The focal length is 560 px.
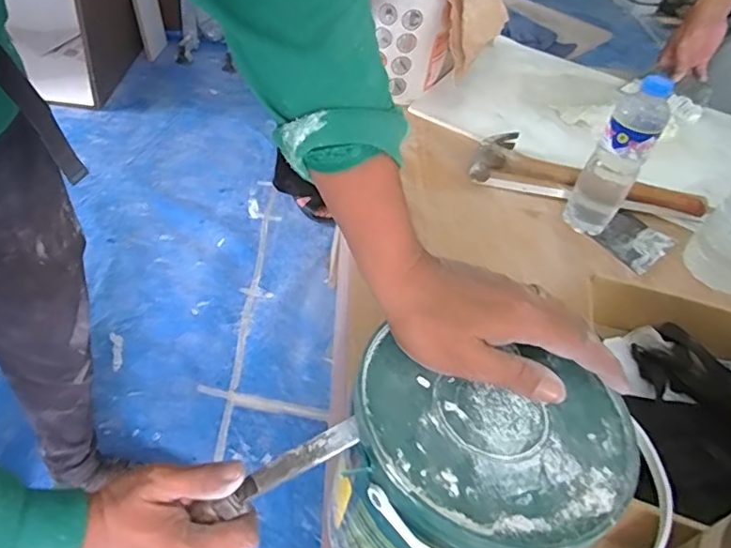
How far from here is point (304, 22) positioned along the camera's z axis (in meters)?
0.311

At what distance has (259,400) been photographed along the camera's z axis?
4.093 feet

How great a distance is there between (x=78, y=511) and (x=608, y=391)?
364 mm

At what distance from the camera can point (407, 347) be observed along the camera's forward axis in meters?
0.376

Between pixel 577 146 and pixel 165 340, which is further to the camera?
pixel 165 340

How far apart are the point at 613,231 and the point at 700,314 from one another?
8.23 inches

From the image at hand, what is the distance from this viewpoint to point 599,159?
0.761m

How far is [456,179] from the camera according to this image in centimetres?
88.2

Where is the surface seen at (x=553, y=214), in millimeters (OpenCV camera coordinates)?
(267, -90, 850)

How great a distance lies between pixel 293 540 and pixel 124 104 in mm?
1658

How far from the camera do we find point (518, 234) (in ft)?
2.753

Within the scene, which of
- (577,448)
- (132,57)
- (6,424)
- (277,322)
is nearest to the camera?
(577,448)

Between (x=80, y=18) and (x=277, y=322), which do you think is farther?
(x=80, y=18)

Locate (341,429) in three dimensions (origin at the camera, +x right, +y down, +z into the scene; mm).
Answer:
(-17, 97, 365)

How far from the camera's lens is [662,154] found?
3.256ft

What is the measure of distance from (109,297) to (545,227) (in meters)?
1.042

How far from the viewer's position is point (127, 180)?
66.26 inches

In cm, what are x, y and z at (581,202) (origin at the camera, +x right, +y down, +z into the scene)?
(30.4, -10.7, 84.6)

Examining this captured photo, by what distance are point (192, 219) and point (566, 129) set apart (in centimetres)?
103.1

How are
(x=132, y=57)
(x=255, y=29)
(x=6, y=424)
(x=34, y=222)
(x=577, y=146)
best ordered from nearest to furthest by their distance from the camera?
(x=255, y=29) → (x=34, y=222) → (x=577, y=146) → (x=6, y=424) → (x=132, y=57)

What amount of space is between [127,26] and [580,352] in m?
2.229

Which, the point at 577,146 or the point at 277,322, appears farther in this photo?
the point at 277,322

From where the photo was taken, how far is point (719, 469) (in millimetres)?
594
